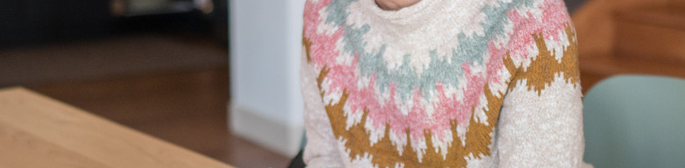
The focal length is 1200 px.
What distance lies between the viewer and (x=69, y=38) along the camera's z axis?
658cm

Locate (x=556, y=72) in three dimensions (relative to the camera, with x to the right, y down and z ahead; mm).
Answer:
(289, -16, 1626)

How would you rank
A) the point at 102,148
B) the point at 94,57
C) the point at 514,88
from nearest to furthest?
the point at 514,88 < the point at 102,148 < the point at 94,57

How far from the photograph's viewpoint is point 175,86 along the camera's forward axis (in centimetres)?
567

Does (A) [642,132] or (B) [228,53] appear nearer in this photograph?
(A) [642,132]

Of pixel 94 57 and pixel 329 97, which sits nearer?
pixel 329 97

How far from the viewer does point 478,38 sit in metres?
1.69

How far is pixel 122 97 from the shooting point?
5435 mm

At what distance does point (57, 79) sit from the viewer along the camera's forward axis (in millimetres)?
5762

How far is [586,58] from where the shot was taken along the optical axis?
4673 millimetres

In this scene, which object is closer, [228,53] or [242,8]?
[242,8]

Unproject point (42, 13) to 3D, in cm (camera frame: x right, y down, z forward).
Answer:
(-162, -38, 643)

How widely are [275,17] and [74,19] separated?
2.30 metres

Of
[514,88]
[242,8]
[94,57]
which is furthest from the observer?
[94,57]

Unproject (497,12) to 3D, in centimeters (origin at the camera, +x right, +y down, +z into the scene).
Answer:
(22, -10, 168)

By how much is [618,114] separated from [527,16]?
23.0 inches

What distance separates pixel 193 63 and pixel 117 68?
0.40 meters

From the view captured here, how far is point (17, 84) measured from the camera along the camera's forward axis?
5.56m

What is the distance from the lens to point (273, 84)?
4.68 metres

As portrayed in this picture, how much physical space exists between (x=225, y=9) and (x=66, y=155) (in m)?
4.54

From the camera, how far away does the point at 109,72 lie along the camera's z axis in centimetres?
595

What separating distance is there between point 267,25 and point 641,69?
142cm

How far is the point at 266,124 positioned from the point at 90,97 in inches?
43.1
